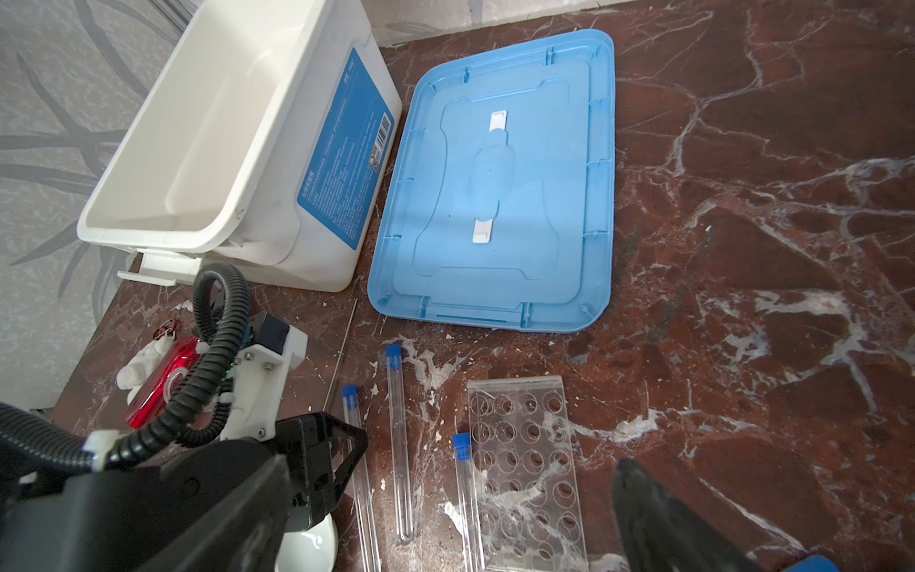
Report the vector from the camera to the lid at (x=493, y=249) as three numbers in cm, with axes x forward, y right, z up.
33.4, 5.0, 3.8
Give the 3D coordinates of the blue label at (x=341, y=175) relative to the camera origin, in cm, with the axis convention x forward, y right, z up.
35.1, -11.4, 11.5
